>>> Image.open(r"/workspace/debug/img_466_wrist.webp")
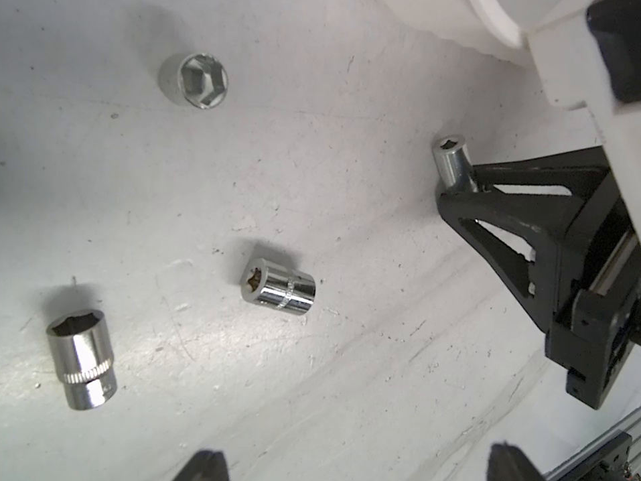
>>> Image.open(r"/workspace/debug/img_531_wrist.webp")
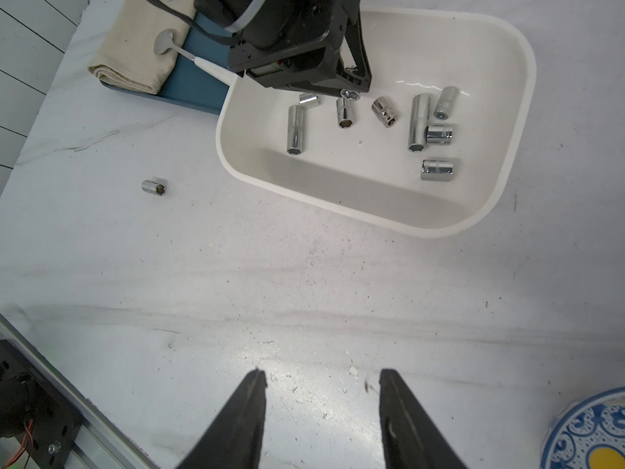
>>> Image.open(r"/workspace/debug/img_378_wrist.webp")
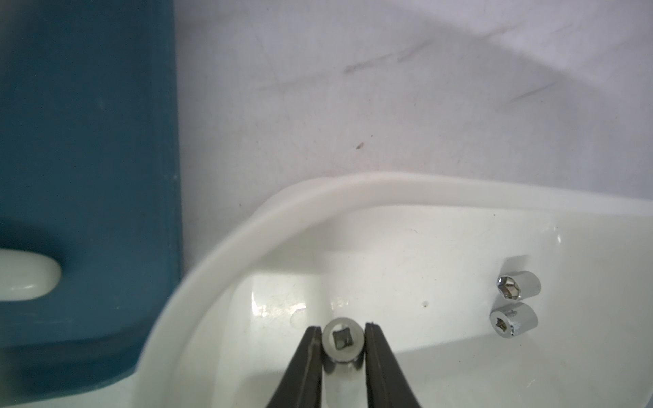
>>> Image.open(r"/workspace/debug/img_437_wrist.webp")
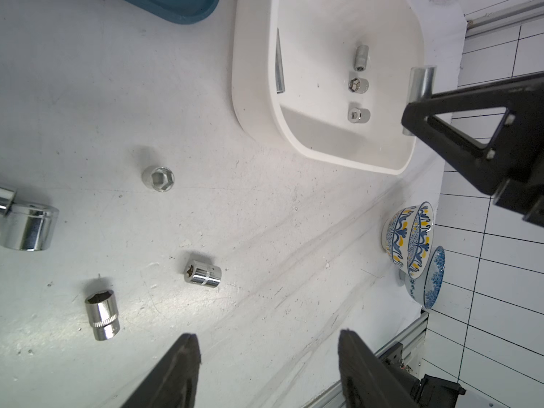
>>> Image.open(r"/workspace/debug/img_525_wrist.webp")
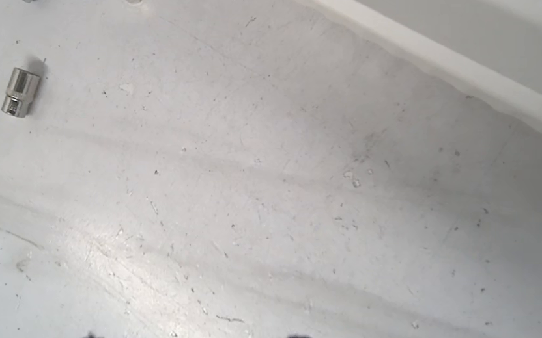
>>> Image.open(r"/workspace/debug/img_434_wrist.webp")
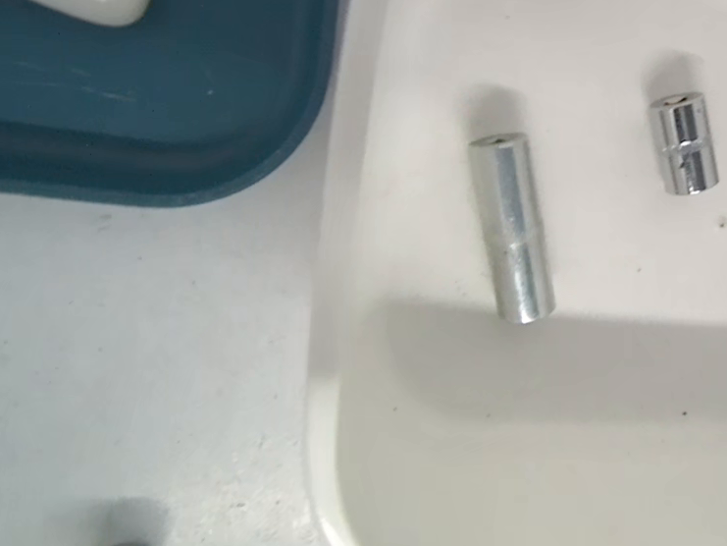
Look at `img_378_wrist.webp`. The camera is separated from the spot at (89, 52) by 71 millimetres.
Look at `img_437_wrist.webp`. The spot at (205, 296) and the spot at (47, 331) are 106 millimetres apart.
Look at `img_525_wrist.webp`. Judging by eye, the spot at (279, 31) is 222 millimetres from the camera.
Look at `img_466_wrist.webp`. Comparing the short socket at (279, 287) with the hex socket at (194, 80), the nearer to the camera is the hex socket.
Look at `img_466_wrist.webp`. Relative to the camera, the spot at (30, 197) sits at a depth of 133 millimetres.
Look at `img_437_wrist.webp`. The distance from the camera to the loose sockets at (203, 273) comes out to 191 millimetres.
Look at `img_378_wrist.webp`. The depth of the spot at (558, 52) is 126 millimetres.
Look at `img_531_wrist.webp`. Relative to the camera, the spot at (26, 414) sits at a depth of 342 millimetres.
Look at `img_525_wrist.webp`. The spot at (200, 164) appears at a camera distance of 228 millimetres.
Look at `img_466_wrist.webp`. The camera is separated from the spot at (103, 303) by 154 millimetres.
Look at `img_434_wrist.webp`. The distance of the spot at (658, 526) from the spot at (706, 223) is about 85 millimetres.
